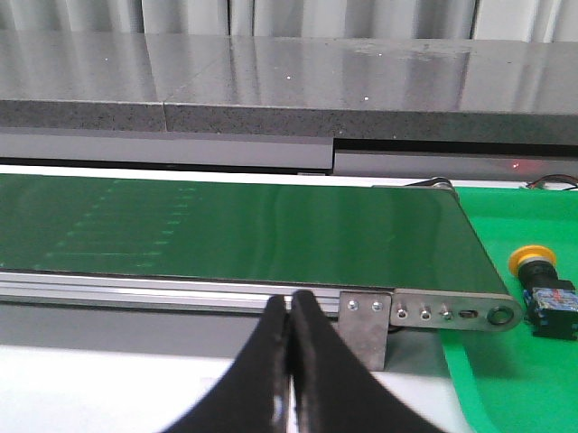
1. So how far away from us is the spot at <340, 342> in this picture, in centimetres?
8.8 centimetres.
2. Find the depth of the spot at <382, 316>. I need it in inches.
11.6 inches.
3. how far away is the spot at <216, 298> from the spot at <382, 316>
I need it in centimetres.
11.2 centimetres.
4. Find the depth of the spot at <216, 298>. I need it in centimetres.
30.2 centimetres.
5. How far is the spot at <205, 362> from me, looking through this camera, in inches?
12.9 inches.
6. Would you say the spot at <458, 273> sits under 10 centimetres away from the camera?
No.
